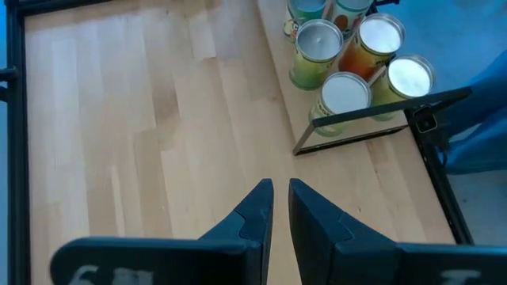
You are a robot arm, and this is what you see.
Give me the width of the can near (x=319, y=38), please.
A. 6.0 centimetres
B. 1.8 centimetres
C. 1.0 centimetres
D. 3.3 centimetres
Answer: A
